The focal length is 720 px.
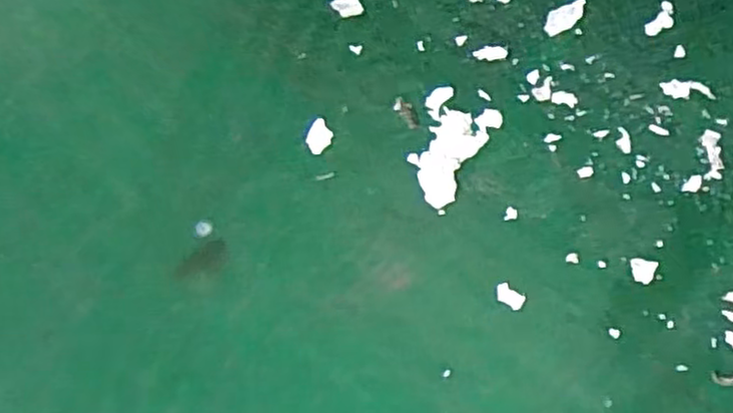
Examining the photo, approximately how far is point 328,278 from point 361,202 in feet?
0.261

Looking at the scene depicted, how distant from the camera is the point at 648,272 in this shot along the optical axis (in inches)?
24.96

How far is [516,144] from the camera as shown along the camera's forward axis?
700mm

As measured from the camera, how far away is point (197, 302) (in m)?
0.655

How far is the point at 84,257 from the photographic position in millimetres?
667

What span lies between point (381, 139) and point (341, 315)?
18.0cm

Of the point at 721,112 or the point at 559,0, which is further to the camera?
the point at 559,0

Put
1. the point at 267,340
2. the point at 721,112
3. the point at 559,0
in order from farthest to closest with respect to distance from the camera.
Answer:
the point at 559,0 > the point at 721,112 > the point at 267,340

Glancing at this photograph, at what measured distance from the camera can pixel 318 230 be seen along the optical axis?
0.679 metres

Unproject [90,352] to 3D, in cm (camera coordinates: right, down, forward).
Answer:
(-25.0, 13.2, 67.0)

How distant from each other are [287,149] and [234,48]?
0.138 metres

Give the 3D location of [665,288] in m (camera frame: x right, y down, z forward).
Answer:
(0.265, 0.073, 0.626)

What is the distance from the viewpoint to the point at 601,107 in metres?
0.712

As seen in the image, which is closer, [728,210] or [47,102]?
[728,210]

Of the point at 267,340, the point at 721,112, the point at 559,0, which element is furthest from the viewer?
the point at 559,0

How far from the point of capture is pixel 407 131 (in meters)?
0.714

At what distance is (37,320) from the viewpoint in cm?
68.9

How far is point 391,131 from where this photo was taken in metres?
0.714

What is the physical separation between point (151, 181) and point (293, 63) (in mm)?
189

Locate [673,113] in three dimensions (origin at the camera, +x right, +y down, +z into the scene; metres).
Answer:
(0.305, -0.092, 0.700)

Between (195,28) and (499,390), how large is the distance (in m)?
0.492

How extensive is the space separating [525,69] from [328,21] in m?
0.216

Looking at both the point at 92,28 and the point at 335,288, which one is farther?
the point at 92,28
